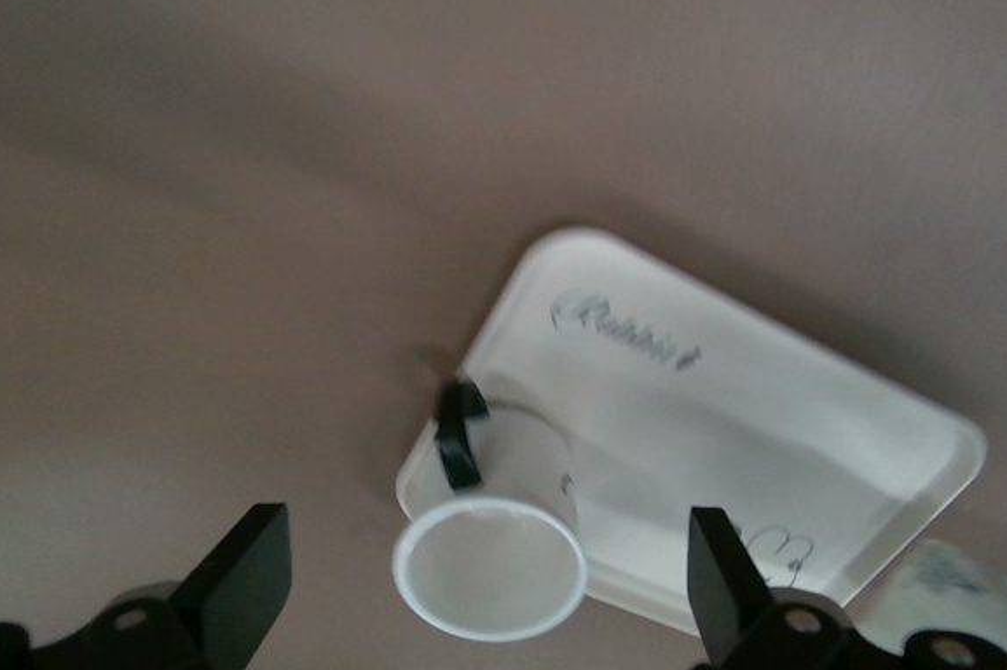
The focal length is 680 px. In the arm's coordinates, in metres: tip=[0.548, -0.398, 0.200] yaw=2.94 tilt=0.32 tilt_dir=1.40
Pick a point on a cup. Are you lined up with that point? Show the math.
Cup: pixel (487, 562)
Going straight down, the gripper lands at: (505, 250)
Gap right in the image ≈ -0.015 m
Gap up in the image ≈ -0.172 m
Image right, in the arm's axes = (cos(yaw), sin(yaw)) = (cos(2.94), sin(2.94)) = (-0.980, 0.200)
Image up, in the arm's axes = (-sin(yaw), cos(yaw)) = (-0.200, -0.980)
Move = gap right × image right + gap up × image up = -0.015 × (-0.980, 0.200) + (-0.172) × (-0.200, -0.980) = (0.049, 0.166) m
Goal = tip + move = (0.548, -0.398) + (0.049, 0.166) = (0.597, -0.232) m
Length of the move = √(0.049² + 0.166²) = 0.173 m
Lined up (within 0.02 m)? 0.173 ≥ 0.02, so no
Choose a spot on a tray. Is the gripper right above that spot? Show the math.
Tray: pixel (690, 402)
Going straight down, the gripper lands at: (505, 250)
Gap right in the image ≈ 0.103 m
Gap up in the image ≈ -0.094 m
Image right, in the arm's axes = (cos(yaw), sin(yaw)) = (cos(2.94), sin(2.94)) = (-0.980, 0.200)
Image up, in the arm's axes = (-sin(yaw), cos(yaw)) = (-0.200, -0.980)
Move = gap right × image right + gap up × image up = 0.103 × (-0.980, 0.200) + (-0.094) × (-0.200, -0.980) = (-0.082, 0.113) m
Goal = tip + move = (0.548, -0.398) + (-0.082, 0.113) = (0.466, -0.285) m
Length of the move = √((-0.082)² + 0.113²) = 0.140 m
Lined up (within 0.02 m)? 0.140 ≥ 0.02, so no
